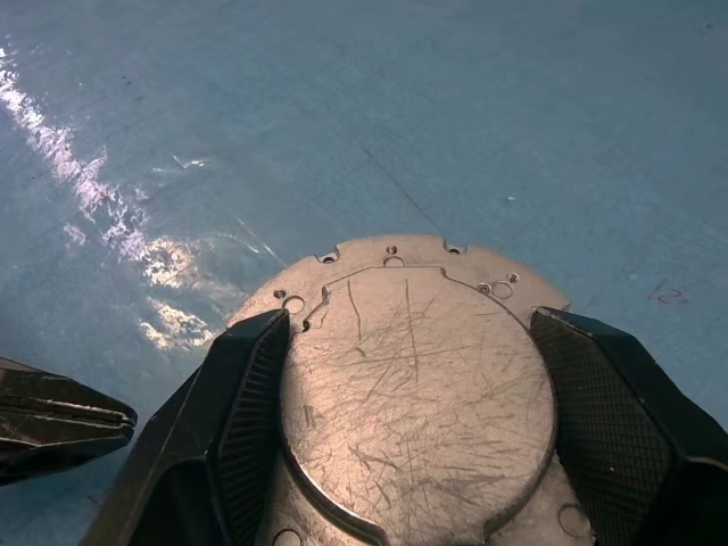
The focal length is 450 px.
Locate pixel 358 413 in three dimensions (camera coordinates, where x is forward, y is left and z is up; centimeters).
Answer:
(8.4, 0.0, -2.7)

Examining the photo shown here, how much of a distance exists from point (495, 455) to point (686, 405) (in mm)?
30

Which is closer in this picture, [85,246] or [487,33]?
[85,246]

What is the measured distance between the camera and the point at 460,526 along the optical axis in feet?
0.236

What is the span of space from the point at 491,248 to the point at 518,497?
0.355 feet

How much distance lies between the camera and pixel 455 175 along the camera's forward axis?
0.630 ft

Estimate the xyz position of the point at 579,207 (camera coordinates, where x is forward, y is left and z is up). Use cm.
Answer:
(17.7, -8.7, 2.5)

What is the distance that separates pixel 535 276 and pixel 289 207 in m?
0.108

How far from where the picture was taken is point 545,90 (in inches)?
8.75

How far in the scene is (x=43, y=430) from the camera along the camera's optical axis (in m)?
0.100

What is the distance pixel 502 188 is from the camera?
0.186 meters

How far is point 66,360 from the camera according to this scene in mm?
153

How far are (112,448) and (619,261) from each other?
0.170 m

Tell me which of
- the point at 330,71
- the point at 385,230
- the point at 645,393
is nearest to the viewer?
the point at 645,393

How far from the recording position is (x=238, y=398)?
70mm

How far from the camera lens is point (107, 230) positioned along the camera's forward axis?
185 millimetres

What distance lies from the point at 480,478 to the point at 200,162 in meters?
0.182

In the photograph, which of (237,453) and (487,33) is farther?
(487,33)

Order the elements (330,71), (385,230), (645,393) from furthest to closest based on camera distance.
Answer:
(330,71), (385,230), (645,393)

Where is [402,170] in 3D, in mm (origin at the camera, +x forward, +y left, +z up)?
(196, -18, 44)

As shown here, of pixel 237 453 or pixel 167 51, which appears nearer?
pixel 237 453

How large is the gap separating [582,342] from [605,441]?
17mm

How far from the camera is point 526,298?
10.8 cm
